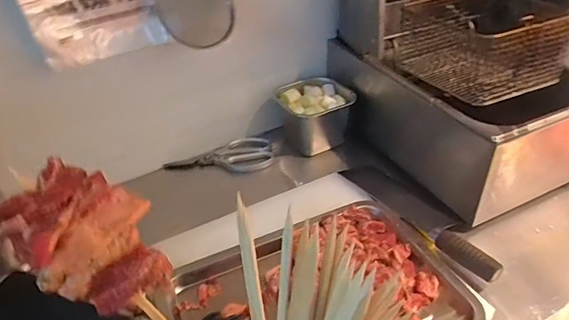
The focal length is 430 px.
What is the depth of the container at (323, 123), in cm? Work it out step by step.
Endpoints: (275, 98), (356, 98)
True size: about 15.9 cm
Apparent size = 356 - 275 = 81 px
Distance from the camera = focal length * true size / apparent size = 430 * 15.9 / 81 = 84.4 cm
